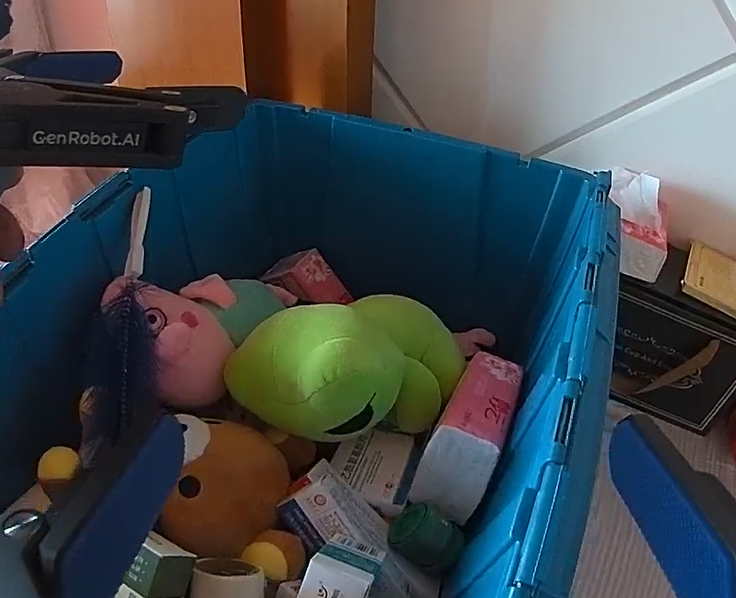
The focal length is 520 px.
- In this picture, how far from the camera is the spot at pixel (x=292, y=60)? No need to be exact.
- It's roughly 23 in from the lens.
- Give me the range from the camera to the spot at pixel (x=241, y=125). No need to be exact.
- Approximately 21 in.
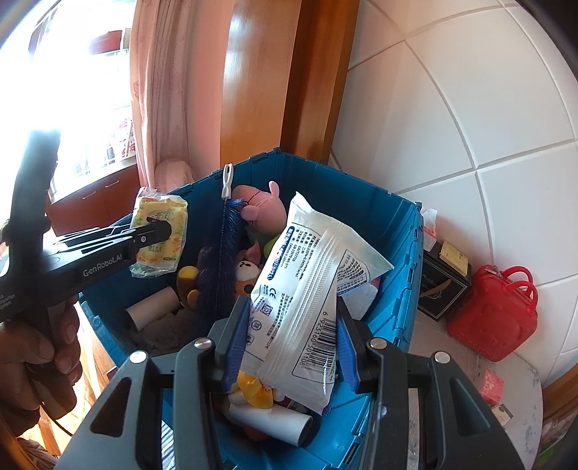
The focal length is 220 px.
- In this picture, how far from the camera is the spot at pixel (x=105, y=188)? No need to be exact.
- It's roughly 37 in from the lens.
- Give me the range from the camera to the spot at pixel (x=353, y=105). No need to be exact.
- Approximately 22 in.
